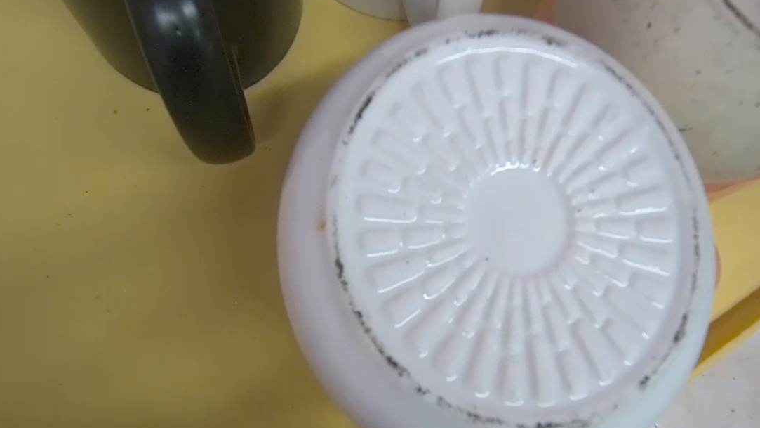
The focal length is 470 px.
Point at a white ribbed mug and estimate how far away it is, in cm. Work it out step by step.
Location: (491, 261)
Opposite edges: (325, 388), (714, 265)
Size in the image = √((714 - 325)² + (388 - 265)²) = 408 px
Real size ≈ 7.9 cm
Distance from the camera = focal length · real size / size in the image = 470 · 7.9 / 408 = 9.1 cm
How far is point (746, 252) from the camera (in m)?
0.200
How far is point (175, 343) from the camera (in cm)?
15.7
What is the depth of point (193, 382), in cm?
15.6
